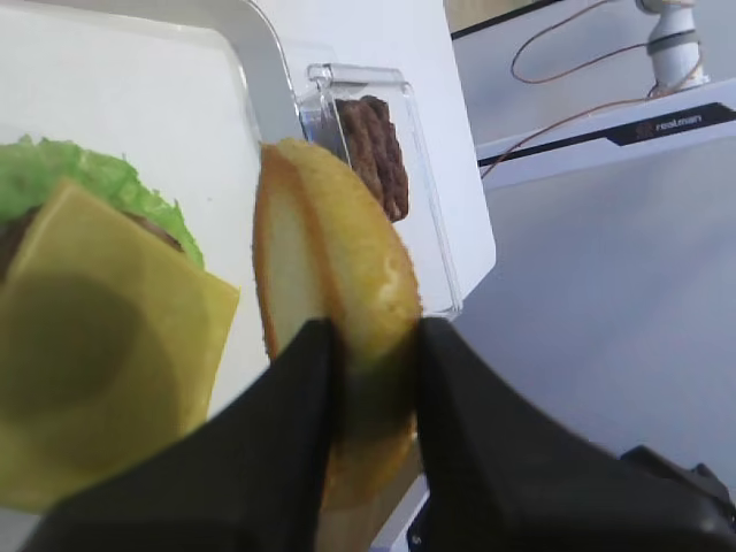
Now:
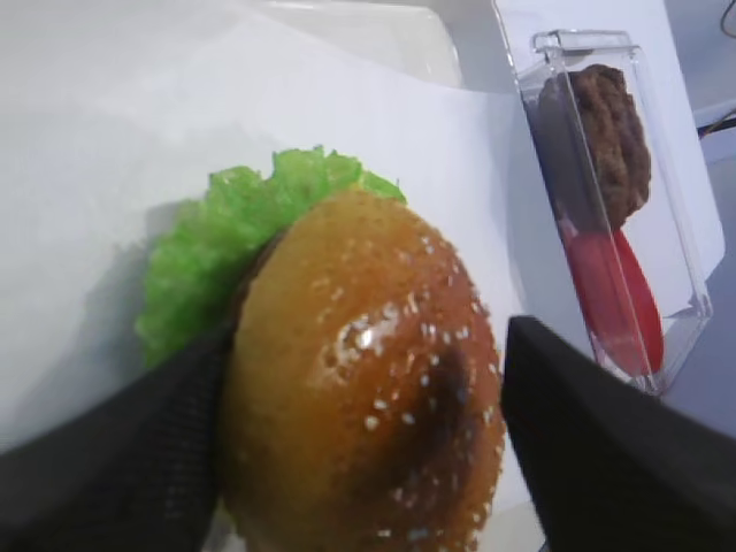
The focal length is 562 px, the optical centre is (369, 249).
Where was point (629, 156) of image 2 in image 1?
[385, 174]
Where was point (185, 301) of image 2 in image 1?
out of view
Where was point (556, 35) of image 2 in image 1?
[328, 67]
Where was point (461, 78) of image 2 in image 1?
[245, 97]
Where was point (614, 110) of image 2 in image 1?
[373, 135]
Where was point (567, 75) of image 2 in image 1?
[334, 102]
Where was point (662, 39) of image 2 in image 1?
[448, 79]
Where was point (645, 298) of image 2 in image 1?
hidden
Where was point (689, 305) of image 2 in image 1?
[448, 301]
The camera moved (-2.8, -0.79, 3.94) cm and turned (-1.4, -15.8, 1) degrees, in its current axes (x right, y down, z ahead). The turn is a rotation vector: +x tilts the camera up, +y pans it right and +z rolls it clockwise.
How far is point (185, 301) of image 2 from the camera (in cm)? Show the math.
In image 1: out of view, so can't triangulate
Estimated depth ≈ 14.2 cm
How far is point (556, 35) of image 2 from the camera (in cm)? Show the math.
In image 1: (328, 67)
Lens distortion: small
Corrected for the turn = (328, 67) rotated by (1.4, 15.8, -1) degrees = (482, 48)
Shift in x = 482 − 556 = -74 px
Pixels from centre = 482 − 369 = 113 px
Depth = (focal length × move right − pixels from centre × move ahead) / shift = (562 × (-2.8) − 113 × 3.94) / (-74) = (-1573.6 − 445.22) / (-74) = -2018.82 / (-74) = 27.3 cm
